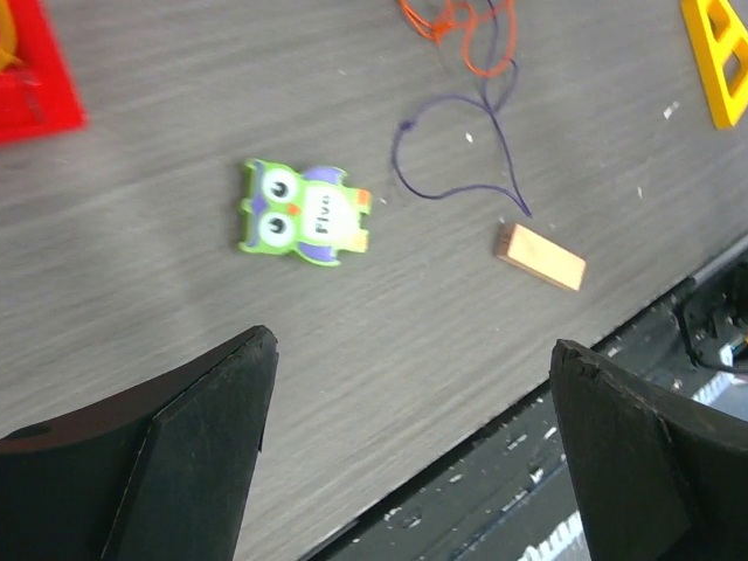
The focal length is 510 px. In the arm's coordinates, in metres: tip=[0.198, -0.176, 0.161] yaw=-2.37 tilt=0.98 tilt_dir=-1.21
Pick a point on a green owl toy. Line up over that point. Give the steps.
Green owl toy: pixel (303, 209)
Where the gripper would land: (271, 313)
Gap right in the image ≈ 0.011 m
Gap up in the image ≈ 0.056 m
Image right, in the arm's axes = (cos(yaw), sin(yaw)) = (cos(-2.37), sin(-2.37)) = (-0.717, -0.697)
Image up, in the arm's axes = (-sin(yaw), cos(yaw)) = (0.697, -0.717)
Move = gap right · image right + gap up · image up = 0.011 · (-0.717, -0.697) + 0.056 · (0.697, -0.717) = (0.031, -0.048) m
Target = tip + move = (0.198, -0.176) + (0.031, -0.048) = (0.229, -0.224) m
Distance to move = √(0.031² + (-0.048)²) = 0.057 m
Lined up before moving (within 0.02 m)? 0.057 ≥ 0.02, so no
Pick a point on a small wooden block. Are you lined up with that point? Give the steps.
Small wooden block: pixel (526, 250)
Where the gripper would land: (271, 313)
Gap right in the image ≈ 0.174 m
Gap up in the image ≈ 0.040 m
Image right, in the arm's axes = (cos(yaw), sin(yaw)) = (cos(-2.37), sin(-2.37)) = (-0.717, -0.697)
Image up, in the arm's axes = (-sin(yaw), cos(yaw)) = (0.697, -0.717)
Move = gap right · image right + gap up · image up = 0.174 · (-0.717, -0.697) + 0.040 · (0.697, -0.717) = (-0.097, -0.150) m
Target = tip + move = (0.198, -0.176) + (-0.097, -0.150) = (0.101, -0.326) m
Distance to move = √((-0.097)² + (-0.150)²) = 0.179 m
Lined up (within 0.02 m)? 0.179 ≥ 0.02, so no
